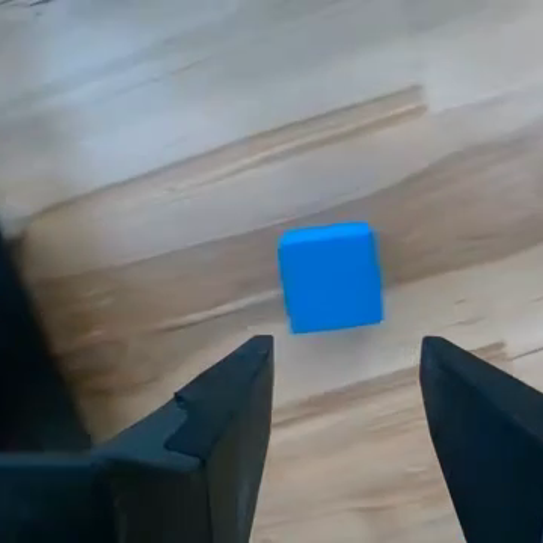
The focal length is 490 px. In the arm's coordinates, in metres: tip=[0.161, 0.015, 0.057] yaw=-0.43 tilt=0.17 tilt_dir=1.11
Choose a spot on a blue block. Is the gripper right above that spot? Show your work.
Blue block: pixel (326, 254)
Spot straight below the gripper: (343, 311)
Gap right in the picture ≈ -0.005 m
Gap up in the picture ≈ 0.019 m
Picture right, in the arm's axes = (cos(yaw), sin(yaw)) = (cos(-0.43), sin(-0.43)) = (0.909, -0.417)
Picture up, in the arm's axes = (-sin(yaw), cos(yaw)) = (0.417, 0.909)
Move = gap right × picture right + gap up × picture up = -0.005 × (0.909, -0.417) + 0.019 × (0.417, 0.909) = (0.003, 0.019) m
New position = tip + move = (0.161, 0.015) + (0.003, 0.019) = (0.164, 0.034) m
Length of the move = √(0.003² + 0.019²) = 0.019 m
Lined up (within 0.02 m)? 0.019 < 0.02, so yes
